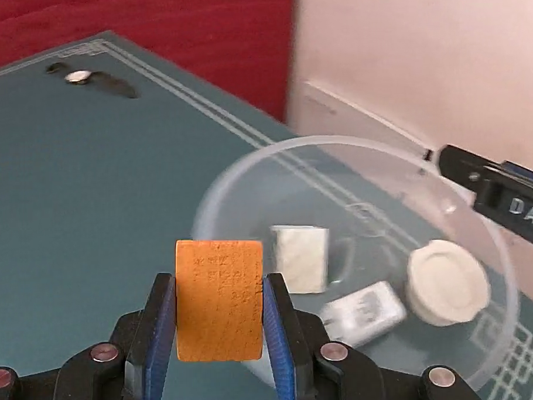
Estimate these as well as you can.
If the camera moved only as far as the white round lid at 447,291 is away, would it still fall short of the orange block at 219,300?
no

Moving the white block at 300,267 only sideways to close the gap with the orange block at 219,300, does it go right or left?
left

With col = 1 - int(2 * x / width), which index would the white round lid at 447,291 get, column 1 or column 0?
column 0

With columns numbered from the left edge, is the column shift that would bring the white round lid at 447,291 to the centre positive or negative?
negative

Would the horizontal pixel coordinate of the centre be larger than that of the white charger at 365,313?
no

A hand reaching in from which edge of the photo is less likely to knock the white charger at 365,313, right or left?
left

